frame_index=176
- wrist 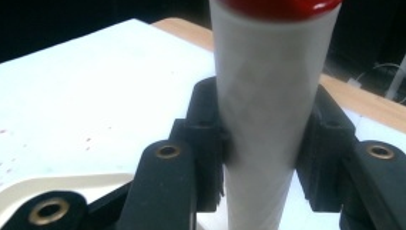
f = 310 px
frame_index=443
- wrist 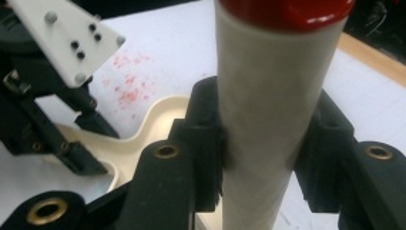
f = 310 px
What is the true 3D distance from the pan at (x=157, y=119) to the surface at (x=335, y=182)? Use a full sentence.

distance from the pan at (x=157, y=119) to the surface at (x=335, y=182) is roughly 0.256m

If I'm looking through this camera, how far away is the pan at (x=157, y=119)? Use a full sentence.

In camera coordinates, the pan at (x=157, y=119) has a depth of 0.321m.

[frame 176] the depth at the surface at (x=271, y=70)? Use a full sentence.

The surface at (x=271, y=70) lies at roughly 0.061m from the camera.

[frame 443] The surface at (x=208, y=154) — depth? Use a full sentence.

Relative to the camera, the surface at (x=208, y=154) sits at a depth of 0.079m.

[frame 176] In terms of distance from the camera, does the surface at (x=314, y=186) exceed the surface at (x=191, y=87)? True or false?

false

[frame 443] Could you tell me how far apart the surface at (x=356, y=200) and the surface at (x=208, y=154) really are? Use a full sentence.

From the surface at (x=356, y=200) to the surface at (x=208, y=154) it is 0.036m.

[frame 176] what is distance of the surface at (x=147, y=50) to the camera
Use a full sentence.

Relative to the camera, the surface at (x=147, y=50) sits at a depth of 0.448m.

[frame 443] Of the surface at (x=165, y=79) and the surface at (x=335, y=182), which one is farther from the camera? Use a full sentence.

Depth comparison of the surface at (x=335, y=182) and the surface at (x=165, y=79): the farther is the surface at (x=165, y=79).

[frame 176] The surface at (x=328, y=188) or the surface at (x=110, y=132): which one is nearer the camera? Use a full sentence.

From the camera's viewpoint, the closer of the surface at (x=328, y=188) and the surface at (x=110, y=132) is the surface at (x=328, y=188).

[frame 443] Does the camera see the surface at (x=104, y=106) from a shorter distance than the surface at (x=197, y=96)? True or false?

false

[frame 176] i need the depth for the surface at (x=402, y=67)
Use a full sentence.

In camera coordinates, the surface at (x=402, y=67) has a depth of 1.356m.

